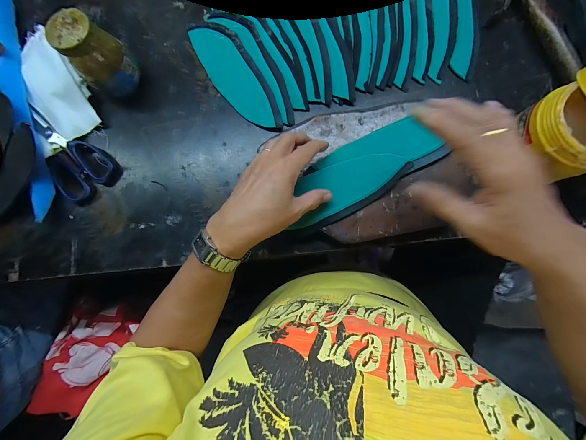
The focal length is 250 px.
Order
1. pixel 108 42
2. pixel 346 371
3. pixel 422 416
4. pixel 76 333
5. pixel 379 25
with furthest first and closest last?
1. pixel 76 333
2. pixel 379 25
3. pixel 108 42
4. pixel 346 371
5. pixel 422 416

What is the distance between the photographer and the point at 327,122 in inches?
13.20

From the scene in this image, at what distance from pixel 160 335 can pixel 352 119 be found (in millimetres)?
351

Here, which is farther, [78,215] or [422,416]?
[78,215]

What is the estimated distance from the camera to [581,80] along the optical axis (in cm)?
25.0

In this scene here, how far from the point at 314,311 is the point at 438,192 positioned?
169 mm

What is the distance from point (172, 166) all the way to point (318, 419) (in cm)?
34.5

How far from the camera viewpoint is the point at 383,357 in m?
0.202

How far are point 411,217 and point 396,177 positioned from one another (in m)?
0.055

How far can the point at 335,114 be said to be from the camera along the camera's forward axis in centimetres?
33.6

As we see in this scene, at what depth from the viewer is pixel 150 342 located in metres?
0.271

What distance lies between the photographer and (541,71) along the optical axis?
343 mm

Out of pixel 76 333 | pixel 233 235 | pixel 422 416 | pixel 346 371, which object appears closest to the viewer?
pixel 422 416

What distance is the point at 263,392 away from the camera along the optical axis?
0.174 metres

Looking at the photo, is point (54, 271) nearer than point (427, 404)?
No

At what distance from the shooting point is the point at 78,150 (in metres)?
0.359

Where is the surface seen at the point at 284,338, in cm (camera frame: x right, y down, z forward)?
(-0.8, 10.3, 21.5)

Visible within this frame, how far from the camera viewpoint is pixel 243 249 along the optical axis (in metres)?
0.245

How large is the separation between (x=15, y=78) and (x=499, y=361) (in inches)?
38.23

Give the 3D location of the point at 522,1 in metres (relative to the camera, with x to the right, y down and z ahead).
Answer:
(0.320, -0.304, 0.346)

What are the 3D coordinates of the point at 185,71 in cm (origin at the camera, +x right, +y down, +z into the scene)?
(-16.3, -22.4, 37.6)

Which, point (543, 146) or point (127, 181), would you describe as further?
point (127, 181)

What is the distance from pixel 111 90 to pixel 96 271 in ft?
0.839
